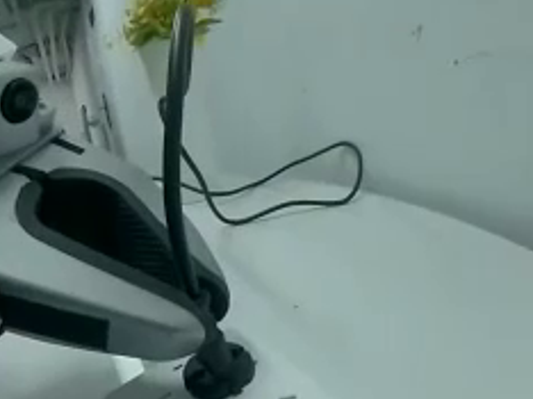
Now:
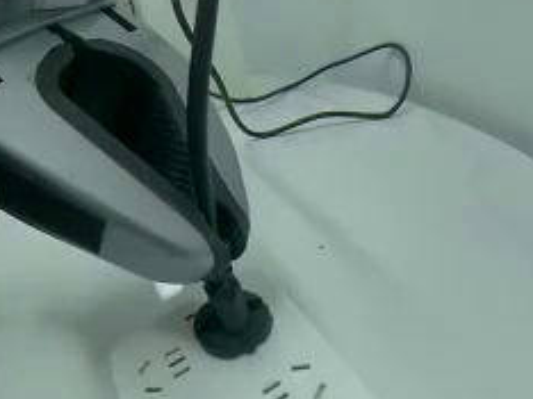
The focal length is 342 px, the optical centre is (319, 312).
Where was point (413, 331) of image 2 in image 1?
[386, 369]
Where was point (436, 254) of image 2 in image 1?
[399, 307]
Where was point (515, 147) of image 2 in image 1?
[459, 218]
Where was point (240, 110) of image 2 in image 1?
[217, 202]
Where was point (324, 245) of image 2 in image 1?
[299, 307]
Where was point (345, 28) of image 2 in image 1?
[304, 131]
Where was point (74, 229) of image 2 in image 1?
moved
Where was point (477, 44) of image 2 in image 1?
[417, 135]
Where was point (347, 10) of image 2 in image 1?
[305, 115]
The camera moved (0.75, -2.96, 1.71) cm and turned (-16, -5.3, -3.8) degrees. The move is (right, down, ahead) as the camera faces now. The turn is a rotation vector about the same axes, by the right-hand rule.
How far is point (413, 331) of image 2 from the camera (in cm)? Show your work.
Match in image 1: (386, 369)
Lens distortion: small
Without the rotation = (386, 369) rotated by (16, 5.3, 3.8) degrees = (418, 278)
Disparity in y = 278 - 331 = -53 px
Pixels from centre = 278 - 312 = -34 px
Depth = (focal length · move down - pixels from centre · move ahead) / disparity = (342 · (-2.96) - (-34) · 1.71) / (-53) = (-1012.32 - (-58.14)) / (-53) = -954.18 / (-53) = 18.0 cm
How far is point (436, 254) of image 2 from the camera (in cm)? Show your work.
Match in image 1: (399, 307)
Lens distortion: small
Without the rotation = (399, 307) rotated by (16, 5.3, 3.8) degrees = (441, 214)
Disparity in y = 214 - 254 = -40 px
Pixels from centre = 214 - 312 = -98 px
Depth = (focal length · move down - pixels from centre · move ahead) / disparity = (342 · (-2.96) - (-98) · 1.71) / (-40) = (-1012.32 - (-167.58)) / (-40) = -844.74 / (-40) = 21.1 cm
